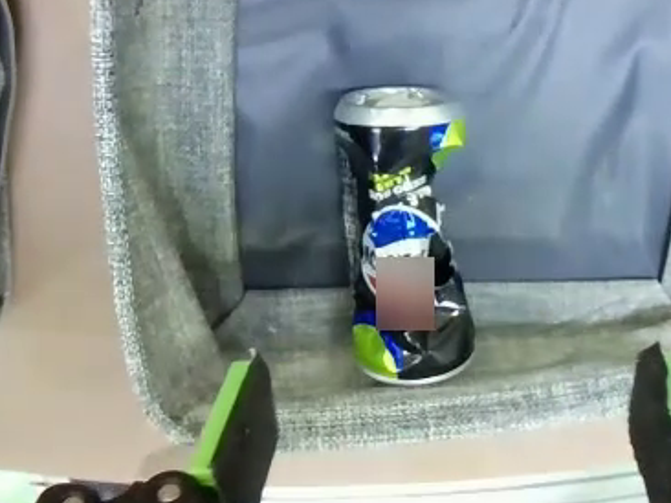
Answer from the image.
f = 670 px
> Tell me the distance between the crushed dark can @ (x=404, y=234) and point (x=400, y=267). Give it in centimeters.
Estimated: 1.3cm.
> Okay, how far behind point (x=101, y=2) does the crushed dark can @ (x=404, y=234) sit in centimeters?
It's 7.5cm farther away.
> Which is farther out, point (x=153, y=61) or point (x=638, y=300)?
Point (x=638, y=300) is deeper.
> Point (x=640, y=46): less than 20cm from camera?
nope
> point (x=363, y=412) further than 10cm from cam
yep
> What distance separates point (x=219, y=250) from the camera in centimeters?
Estimated at 28.0cm.
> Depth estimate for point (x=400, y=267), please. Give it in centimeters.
The camera is 24.6cm from point (x=400, y=267).
